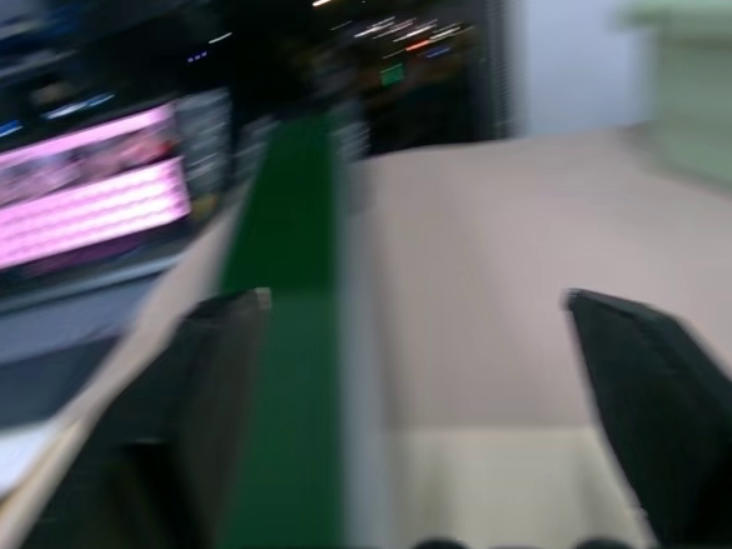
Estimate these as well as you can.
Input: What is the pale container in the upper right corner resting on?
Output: It is resting on a pale, pinkish-beige surface.
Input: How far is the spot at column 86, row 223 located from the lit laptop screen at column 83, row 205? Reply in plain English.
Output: Straight-line distance, the spot at column 86, row 223 to the lit laptop screen at column 83, row 205: 0.023 metres.
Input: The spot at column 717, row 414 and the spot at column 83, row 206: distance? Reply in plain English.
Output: Measured in 3D, the distance from the spot at column 717, row 414 to the spot at column 83, row 206 is 0.704 metres.
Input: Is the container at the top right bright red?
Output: No, it's pale green.
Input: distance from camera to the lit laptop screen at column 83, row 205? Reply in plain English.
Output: In camera coordinates, the lit laptop screen at column 83, row 205 has a depth of 0.630 metres.
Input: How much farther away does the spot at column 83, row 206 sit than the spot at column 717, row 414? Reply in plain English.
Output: The extra depth of the spot at column 83, row 206 over the spot at column 717, row 414 is 0.567 metres.
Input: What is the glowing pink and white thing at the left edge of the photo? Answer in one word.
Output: Screen
